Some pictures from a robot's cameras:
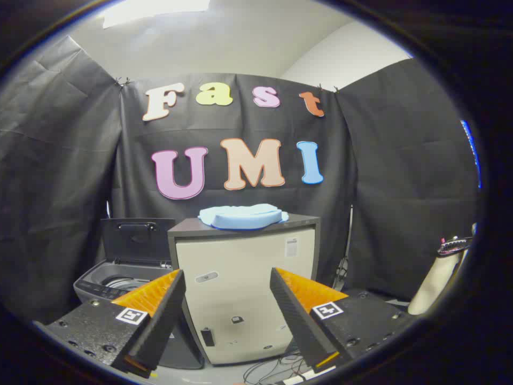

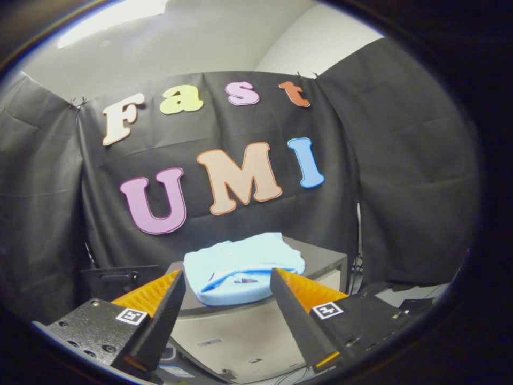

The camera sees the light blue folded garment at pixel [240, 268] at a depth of 28.2 centimeters.
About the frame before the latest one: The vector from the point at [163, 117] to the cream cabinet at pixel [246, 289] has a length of 98.8 centimeters.
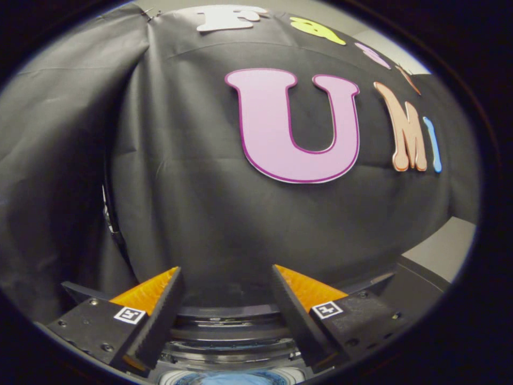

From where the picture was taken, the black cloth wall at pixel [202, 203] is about 31.8 centimeters away.
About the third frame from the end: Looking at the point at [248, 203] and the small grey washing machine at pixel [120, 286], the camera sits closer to the small grey washing machine at pixel [120, 286].
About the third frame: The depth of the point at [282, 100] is 30.0 centimeters.
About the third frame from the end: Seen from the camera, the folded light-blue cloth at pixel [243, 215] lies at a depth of 36.8 centimeters.
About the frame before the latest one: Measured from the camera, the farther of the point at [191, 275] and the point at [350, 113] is the point at [350, 113].
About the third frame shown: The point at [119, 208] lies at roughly 26.2 centimeters from the camera.
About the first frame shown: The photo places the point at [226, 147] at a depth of 85.2 centimeters.
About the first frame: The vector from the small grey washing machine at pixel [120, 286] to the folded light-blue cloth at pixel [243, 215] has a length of 59.0 centimeters.
